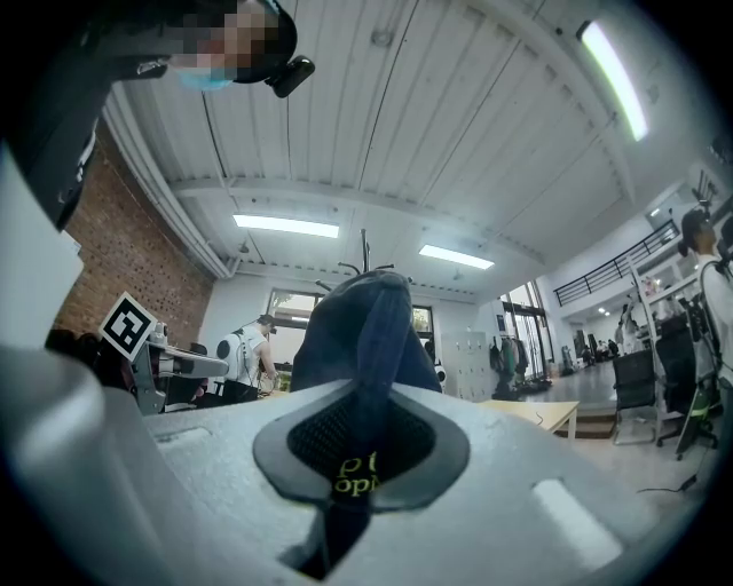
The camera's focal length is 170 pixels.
If you measured from the camera, how much farther would the surface at (379, 242) be than the cloth at (368, 333)? Round it.

Looks like 2.4 m.

What's the straight distance from the cloth at (368, 333) over to the surface at (339, 268)? Round it.

Around 3.2 m, point to point.

How far into the scene is the surface at (480, 372), counting from the camera? Round it.

Around 2.9 m.

Taking depth into account, what's the distance between the surface at (309, 228) and the surface at (480, 372)? Round it.

3.8 m

How far is the surface at (336, 164) from where the picture was taken? Round it.

Looks like 1.4 m.

Relative to the camera, is the surface at (493, 302) farther off than the surface at (309, 228)? Answer yes or no.

yes

Depth estimate for the surface at (339, 268), please. Round it.

Estimated at 3.2 m.

How far off is the surface at (505, 185) from whoever took this picture? Round it.

I'd say 1.4 m.

